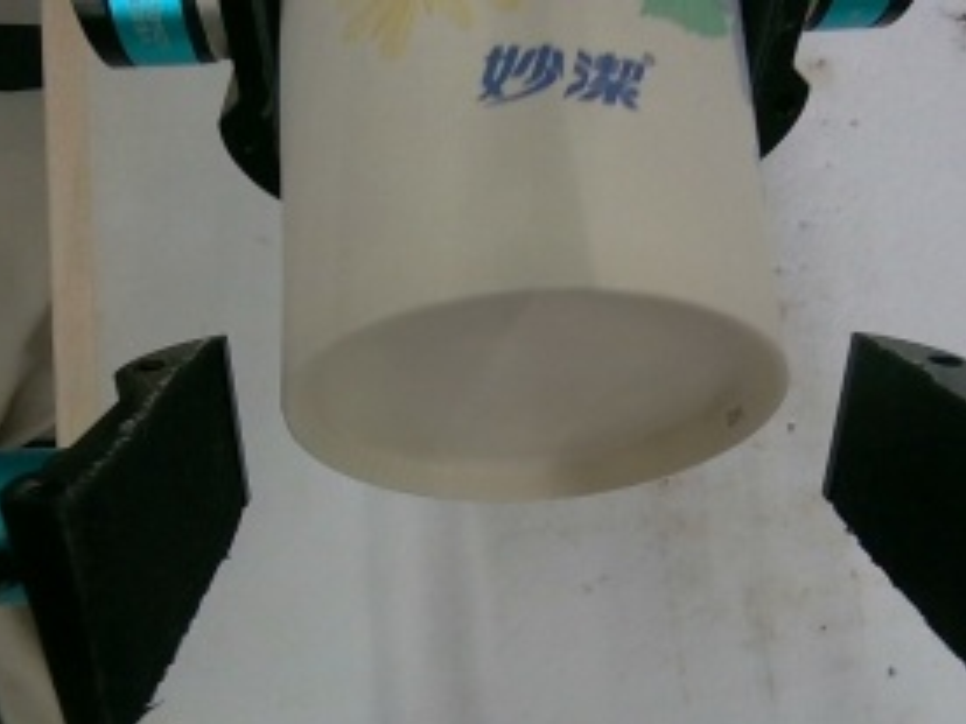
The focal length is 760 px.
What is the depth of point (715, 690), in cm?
19.5
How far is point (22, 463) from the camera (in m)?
0.076
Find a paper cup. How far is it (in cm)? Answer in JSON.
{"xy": [530, 264], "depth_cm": 6.8}
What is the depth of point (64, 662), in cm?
6.8
